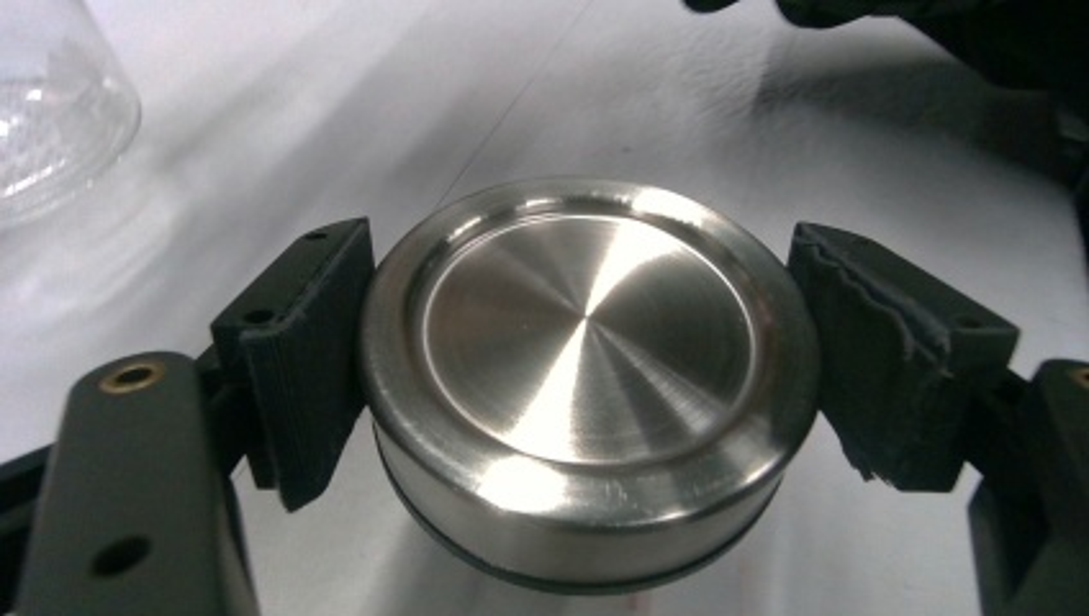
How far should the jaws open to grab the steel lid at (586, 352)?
2.5 inches
